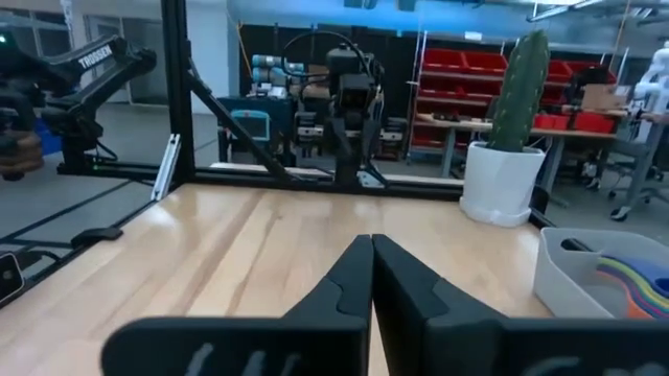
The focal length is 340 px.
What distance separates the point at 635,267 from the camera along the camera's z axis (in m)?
0.35

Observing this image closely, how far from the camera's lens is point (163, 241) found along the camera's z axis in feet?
1.59

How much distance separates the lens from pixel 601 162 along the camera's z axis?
3.47m

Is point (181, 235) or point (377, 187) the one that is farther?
point (377, 187)

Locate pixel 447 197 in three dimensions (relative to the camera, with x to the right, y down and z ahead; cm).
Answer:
(24.0, 1.6, 72.8)

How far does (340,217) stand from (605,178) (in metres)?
4.42

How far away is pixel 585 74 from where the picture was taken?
327.6 centimetres

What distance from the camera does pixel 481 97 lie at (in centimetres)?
380.9

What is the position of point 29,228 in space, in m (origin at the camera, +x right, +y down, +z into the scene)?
(-1.976, 0.244, 2.163)

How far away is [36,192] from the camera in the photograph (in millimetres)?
2741

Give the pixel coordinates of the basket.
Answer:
(566,277)

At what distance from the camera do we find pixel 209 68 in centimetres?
457.9

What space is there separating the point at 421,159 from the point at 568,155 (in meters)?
1.65

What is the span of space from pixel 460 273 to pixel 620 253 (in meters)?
0.20

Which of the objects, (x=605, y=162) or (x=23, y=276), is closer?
(x=23, y=276)

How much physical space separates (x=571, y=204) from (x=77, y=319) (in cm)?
396.0

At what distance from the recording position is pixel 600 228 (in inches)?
111.46

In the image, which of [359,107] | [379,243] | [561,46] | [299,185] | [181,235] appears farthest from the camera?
[561,46]
